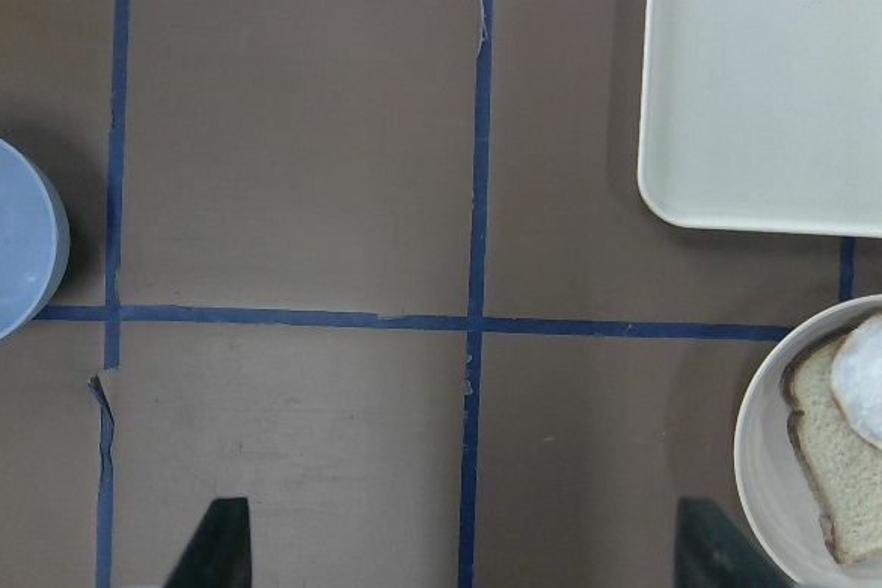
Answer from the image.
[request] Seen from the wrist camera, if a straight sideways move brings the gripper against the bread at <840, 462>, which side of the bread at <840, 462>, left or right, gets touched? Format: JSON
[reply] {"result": "left"}
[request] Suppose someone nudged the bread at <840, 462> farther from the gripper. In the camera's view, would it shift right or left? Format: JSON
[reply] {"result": "right"}
